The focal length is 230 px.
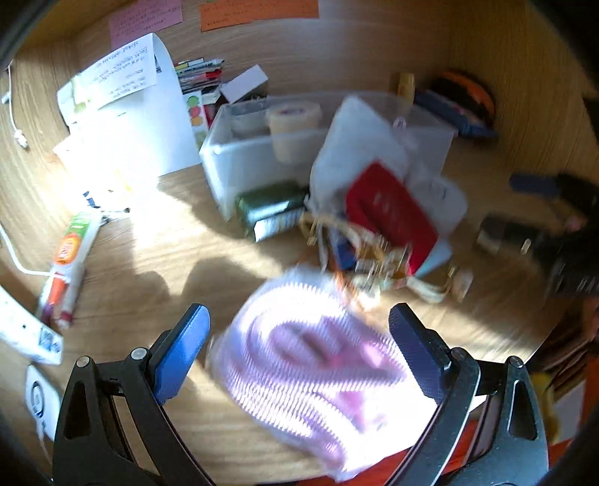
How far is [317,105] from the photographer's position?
0.792ft

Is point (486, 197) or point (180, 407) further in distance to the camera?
point (486, 197)

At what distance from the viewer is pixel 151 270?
7.29 inches

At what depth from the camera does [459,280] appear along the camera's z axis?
5.98 inches

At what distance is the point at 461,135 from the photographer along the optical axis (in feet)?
0.963

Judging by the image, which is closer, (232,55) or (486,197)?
(486,197)

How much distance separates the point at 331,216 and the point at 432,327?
0.106m

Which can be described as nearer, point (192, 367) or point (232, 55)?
point (192, 367)

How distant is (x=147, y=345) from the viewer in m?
0.136

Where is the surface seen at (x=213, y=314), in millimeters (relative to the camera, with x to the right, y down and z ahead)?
(-62, 53, 154)

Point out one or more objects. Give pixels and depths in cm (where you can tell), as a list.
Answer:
- pink knitted bag (314, 369): 11.5 cm
- tube (69, 257)
- green packet (270, 206): 17.5 cm
- white paper sheet (135, 108): 21.9 cm

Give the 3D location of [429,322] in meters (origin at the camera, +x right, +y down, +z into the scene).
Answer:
(0.091, 0.056, 0.135)

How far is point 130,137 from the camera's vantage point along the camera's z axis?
0.806ft

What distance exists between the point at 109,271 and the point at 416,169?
0.326 m

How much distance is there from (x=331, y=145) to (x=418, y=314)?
136 mm

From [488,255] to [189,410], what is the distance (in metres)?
0.276

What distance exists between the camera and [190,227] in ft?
0.718

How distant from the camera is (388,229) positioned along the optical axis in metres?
0.137
